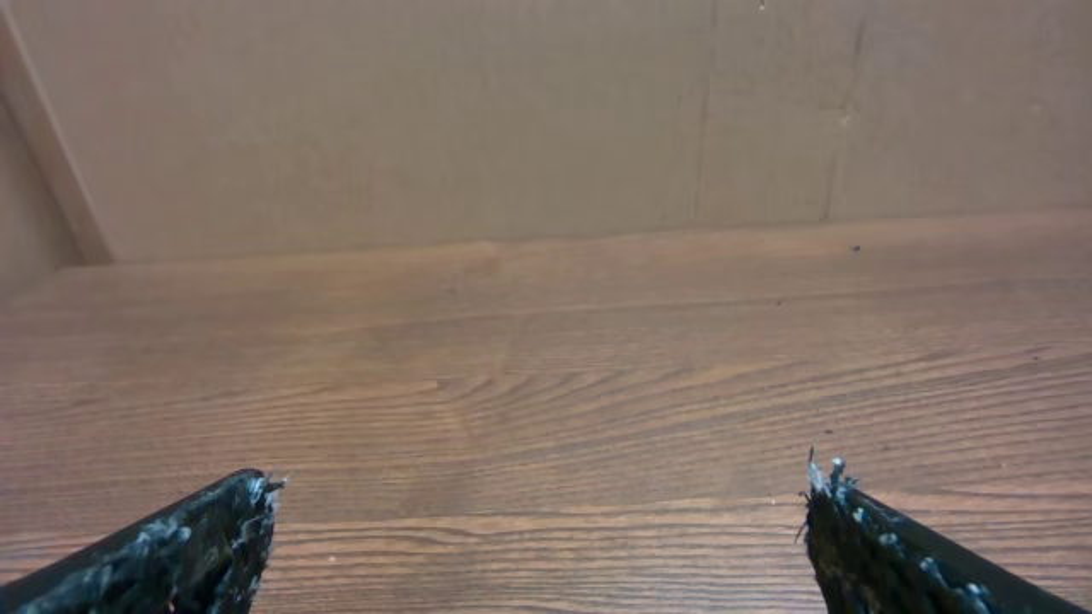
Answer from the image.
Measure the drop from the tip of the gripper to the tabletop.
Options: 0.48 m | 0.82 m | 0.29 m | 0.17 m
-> 0.17 m
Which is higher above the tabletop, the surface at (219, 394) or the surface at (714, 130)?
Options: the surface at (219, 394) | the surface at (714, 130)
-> the surface at (714, 130)
